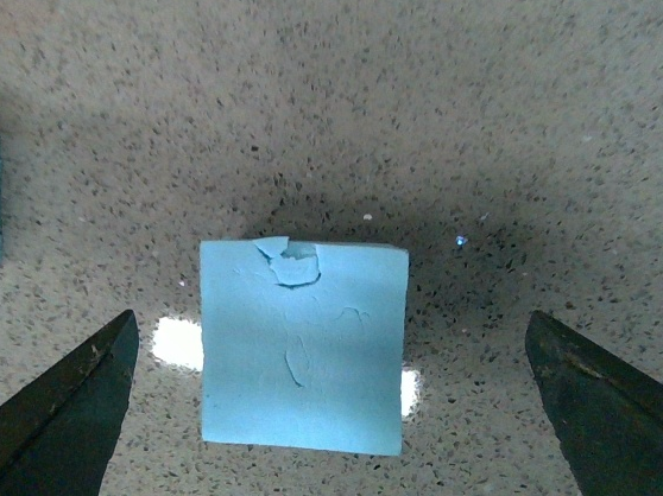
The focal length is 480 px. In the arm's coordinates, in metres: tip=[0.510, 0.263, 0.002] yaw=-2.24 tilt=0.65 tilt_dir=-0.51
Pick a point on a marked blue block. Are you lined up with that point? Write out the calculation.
Marked blue block: pixel (302, 318)
Spot straight below the gripper: (323, 310)
Offset right in the image ≈ -0.006 m
Offset up in the image ≈ -0.002 m
Image right, in the arm's axes = (cos(yaw), sin(yaw)) = (cos(-2.24), sin(-2.24)) = (-0.620, -0.784)
Image up, in the arm's axes = (-sin(yaw), cos(yaw)) = (0.784, -0.620)
Move = offset right × image right + offset up × image up = -0.006 × (-0.620, -0.784) + (-0.002) × (0.784, -0.620) = (0.002, 0.006) m
Target = tip + move = (0.510, 0.263) + (0.002, 0.006) = (0.512, 0.269) m
Distance to move = √(0.002² + 0.006²) = 0.006 m
Lined up (within 0.02 m)? 0.006 < 0.02, so yes
